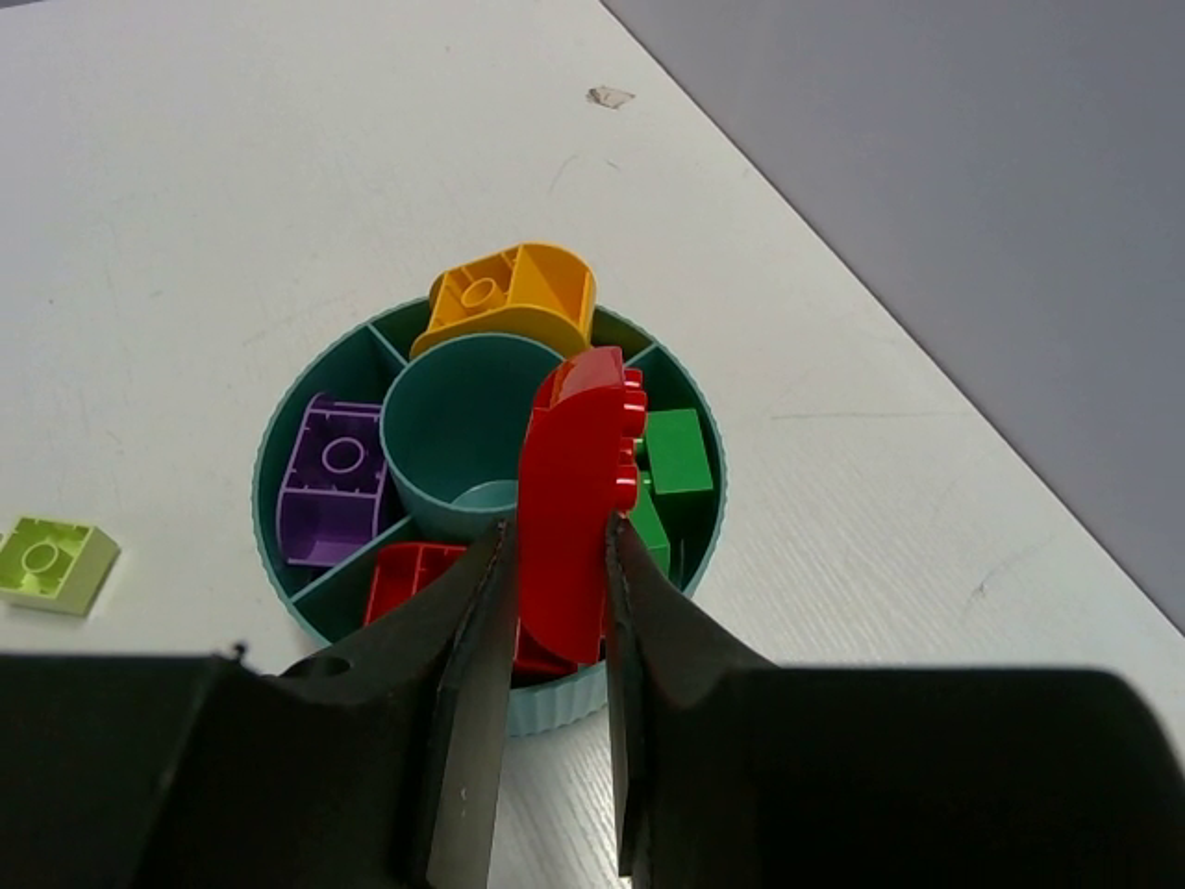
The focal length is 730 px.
Q1. Check whether the width of the red lego at (x=578, y=471) is under 4 cm. Answer yes or no.
A1. Yes

Q2. longest dimension the red lego at (x=578, y=471)
In centimeters, please. Leave out the unit.
A2. 6.4

Q3. How far is the red lego at (x=578, y=471) from where the picture was taken, in centimeters? Leave out the unit.
A3. 13.9

Q4. what is distance of the green brick at (x=56, y=563) to the camera
In centimeters, please. Leave out the unit.
A4. 28.3

Q5. What's the length of the vector from the green brick at (x=56, y=563) to the red lego at (x=578, y=471), in centimeters? Leave out the unit.
A5. 25.8

